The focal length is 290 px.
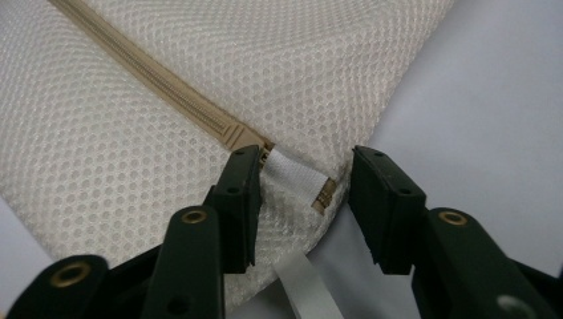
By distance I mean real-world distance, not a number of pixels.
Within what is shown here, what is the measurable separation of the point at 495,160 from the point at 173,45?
152mm

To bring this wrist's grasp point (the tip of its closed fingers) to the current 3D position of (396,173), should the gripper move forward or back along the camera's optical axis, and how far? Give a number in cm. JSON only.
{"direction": "back", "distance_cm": 3.4}

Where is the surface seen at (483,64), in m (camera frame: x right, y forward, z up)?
(0.097, 0.137, 0.045)

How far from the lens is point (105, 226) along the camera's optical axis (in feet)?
0.33

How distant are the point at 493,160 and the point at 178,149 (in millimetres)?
128

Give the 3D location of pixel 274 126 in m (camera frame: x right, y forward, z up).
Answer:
(-0.003, 0.111, 0.012)

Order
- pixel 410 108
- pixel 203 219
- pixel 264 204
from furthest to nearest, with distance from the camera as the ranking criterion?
pixel 410 108
pixel 264 204
pixel 203 219

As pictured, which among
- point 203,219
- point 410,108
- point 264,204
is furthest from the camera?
point 410,108

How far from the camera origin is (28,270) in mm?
128

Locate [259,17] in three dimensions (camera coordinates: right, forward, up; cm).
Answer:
(-1.1, 14.2, 7.0)

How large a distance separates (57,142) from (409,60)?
0.17 m

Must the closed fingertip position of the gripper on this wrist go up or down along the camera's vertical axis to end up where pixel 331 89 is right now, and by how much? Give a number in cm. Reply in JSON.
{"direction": "up", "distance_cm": 3.2}

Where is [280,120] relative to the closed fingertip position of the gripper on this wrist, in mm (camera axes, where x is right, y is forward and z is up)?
(-9, 4, 22)

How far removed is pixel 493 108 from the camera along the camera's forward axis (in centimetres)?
12.8

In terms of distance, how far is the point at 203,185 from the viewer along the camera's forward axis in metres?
0.10

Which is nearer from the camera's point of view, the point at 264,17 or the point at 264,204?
the point at 264,204

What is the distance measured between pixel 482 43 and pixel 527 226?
0.09 m

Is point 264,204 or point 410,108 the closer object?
point 264,204

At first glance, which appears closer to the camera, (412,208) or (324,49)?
(412,208)

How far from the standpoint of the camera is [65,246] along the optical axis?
0.10m

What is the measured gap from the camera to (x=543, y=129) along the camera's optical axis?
0.12 meters

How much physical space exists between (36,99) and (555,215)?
234 mm

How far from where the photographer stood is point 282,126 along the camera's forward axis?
0.364ft

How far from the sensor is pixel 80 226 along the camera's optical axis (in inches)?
4.00

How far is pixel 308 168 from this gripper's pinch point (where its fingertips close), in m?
0.01

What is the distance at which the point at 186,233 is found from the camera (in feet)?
0.21

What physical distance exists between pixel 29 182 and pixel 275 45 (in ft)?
0.41
